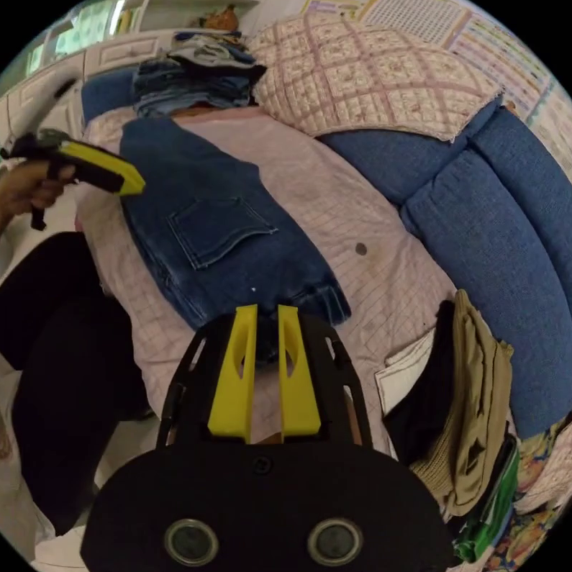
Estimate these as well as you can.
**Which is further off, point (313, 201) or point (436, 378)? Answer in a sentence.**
Comparing how far point (313, 201) and point (436, 378) are from the camera, the farther is point (313, 201).

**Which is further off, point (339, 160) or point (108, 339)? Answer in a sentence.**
Comparing how far point (339, 160) and point (108, 339) are from the camera, the farther is point (339, 160).

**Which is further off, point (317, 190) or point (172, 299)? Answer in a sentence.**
Comparing how far point (317, 190) and point (172, 299) are from the camera, the farther is point (317, 190).

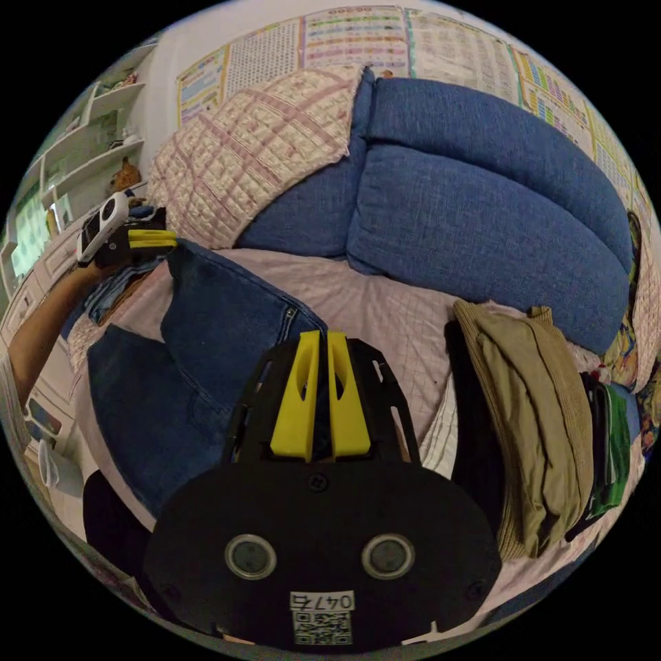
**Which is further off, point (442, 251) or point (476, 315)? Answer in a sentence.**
Comparing how far point (442, 251) and point (476, 315) are from the camera, the farther is point (442, 251).

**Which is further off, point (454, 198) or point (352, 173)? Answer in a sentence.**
Comparing how far point (454, 198) and point (352, 173) are from the camera, the farther is point (352, 173).

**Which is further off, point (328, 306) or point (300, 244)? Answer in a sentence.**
Comparing how far point (328, 306) and point (300, 244) are from the camera, the farther is point (300, 244).

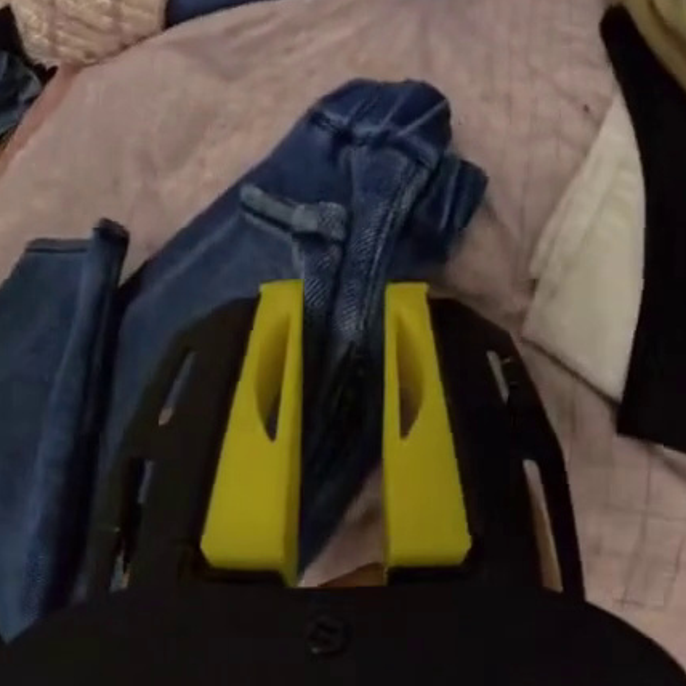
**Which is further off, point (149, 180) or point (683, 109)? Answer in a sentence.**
Comparing how far point (149, 180) and point (683, 109) are from the camera, the farther is point (149, 180).

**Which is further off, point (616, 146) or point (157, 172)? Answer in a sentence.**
Comparing how far point (616, 146) and point (157, 172) are from the camera, the farther is point (157, 172).

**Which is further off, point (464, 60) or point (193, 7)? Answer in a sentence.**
Comparing how far point (464, 60) and point (193, 7) are from the camera, the farther is point (193, 7).

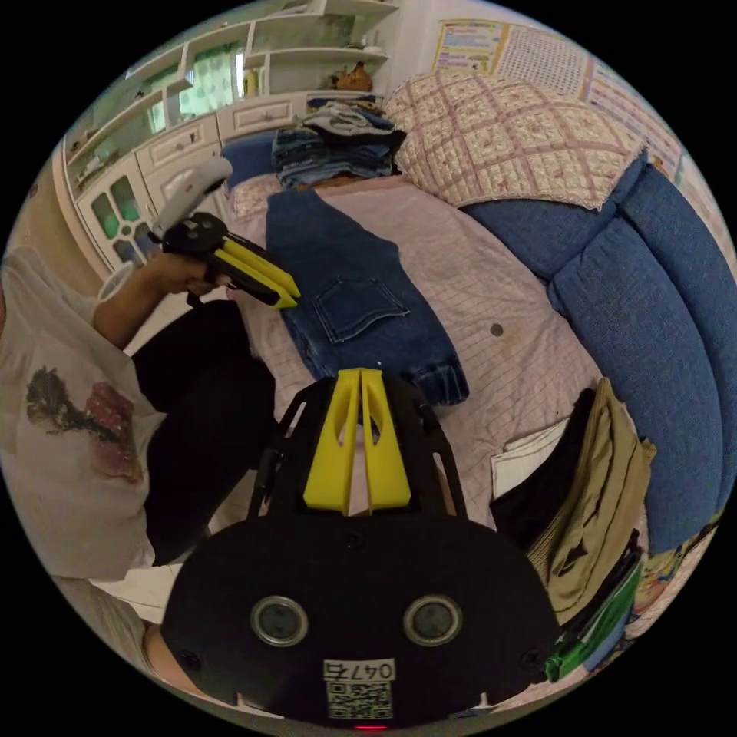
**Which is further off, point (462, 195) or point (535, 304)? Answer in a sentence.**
Comparing how far point (462, 195) and point (535, 304) are from the camera, the farther is point (462, 195).

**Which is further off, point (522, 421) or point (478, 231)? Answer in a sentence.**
Comparing how far point (522, 421) and point (478, 231) are from the camera, the farther is point (478, 231).

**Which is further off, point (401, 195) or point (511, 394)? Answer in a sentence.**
Comparing how far point (401, 195) and point (511, 394) are from the camera, the farther is point (401, 195).

